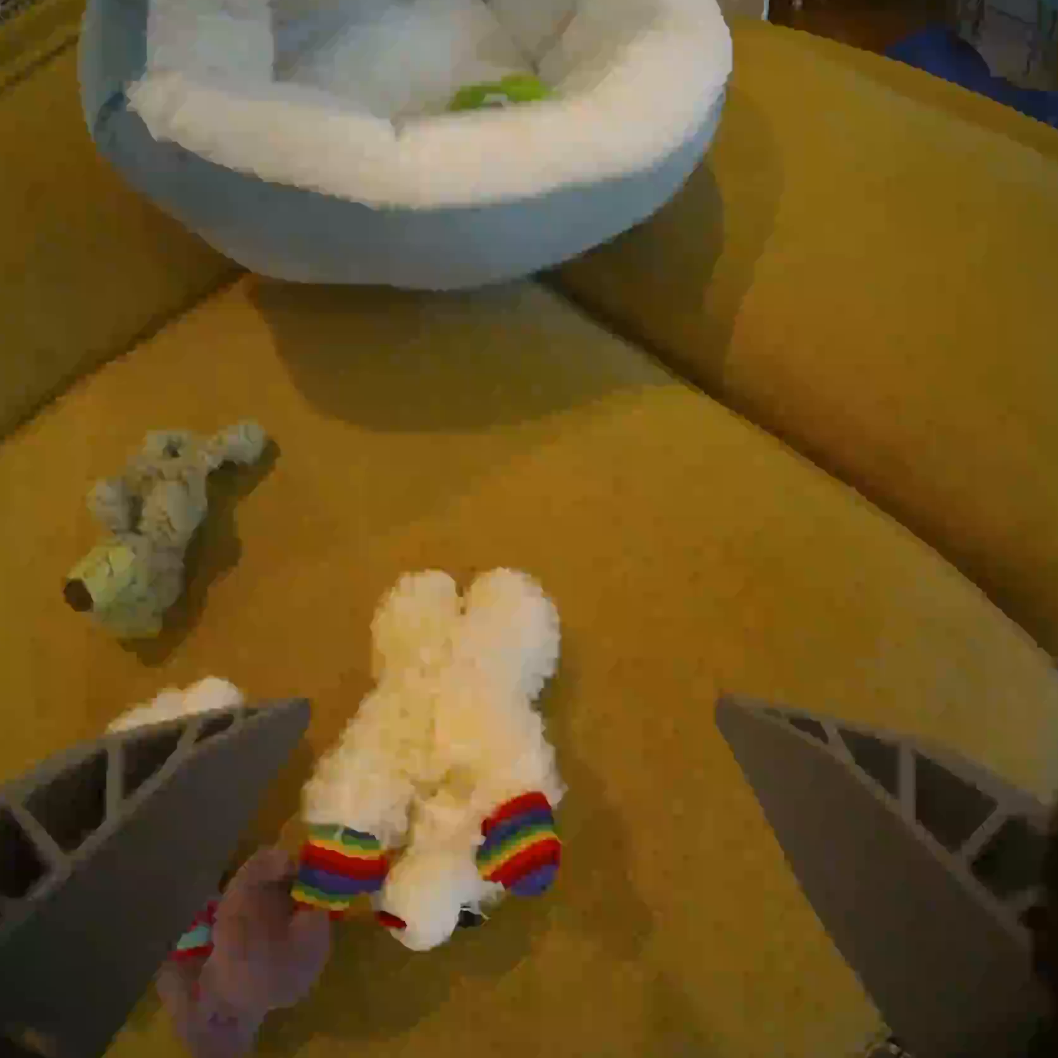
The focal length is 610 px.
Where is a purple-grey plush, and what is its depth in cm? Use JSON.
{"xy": [248, 969], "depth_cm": 19.3}
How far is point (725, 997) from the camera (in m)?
0.23
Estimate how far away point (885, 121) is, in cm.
54.3
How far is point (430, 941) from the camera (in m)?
0.21
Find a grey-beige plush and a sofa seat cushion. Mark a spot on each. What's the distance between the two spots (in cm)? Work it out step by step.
Grey-beige plush: pixel (157, 522), depth ≈ 31.5 cm
Sofa seat cushion: pixel (666, 522), depth ≈ 34.0 cm
Difference across the image ≈ 27.6 cm
Depth difference = 34.0 − 31.5 = 2.5 cm
Straight-line distance = √(difference across the image² + depth difference²) = √(27.6² + 2.5²) = 27.7 cm
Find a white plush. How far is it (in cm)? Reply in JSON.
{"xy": [178, 697], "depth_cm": 24.2}
